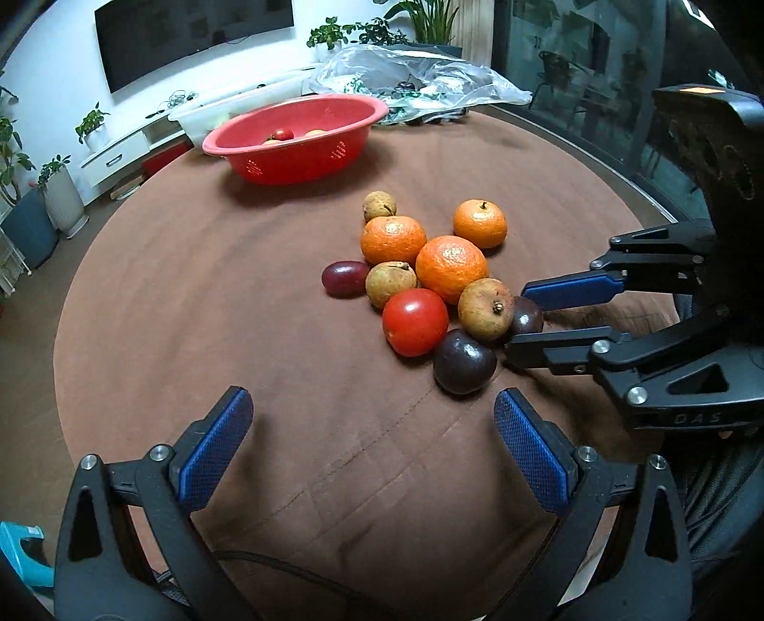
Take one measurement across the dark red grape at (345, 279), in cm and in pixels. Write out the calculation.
Real size ≈ 2.2 cm
Opposite edges: (345, 261), (345, 296)
Apparent size = 296 - 261 = 35 px
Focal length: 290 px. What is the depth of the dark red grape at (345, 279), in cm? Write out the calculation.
Distance = focal length · real size / apparent size = 290 · 2.2 / 35 = 18.2 cm
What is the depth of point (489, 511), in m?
0.10
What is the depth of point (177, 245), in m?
0.23
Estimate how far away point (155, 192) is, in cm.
32.9
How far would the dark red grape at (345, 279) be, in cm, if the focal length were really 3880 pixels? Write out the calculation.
Distance = focal length · real size / apparent size = 3880 · 2.2 / 35 = 243.9 cm
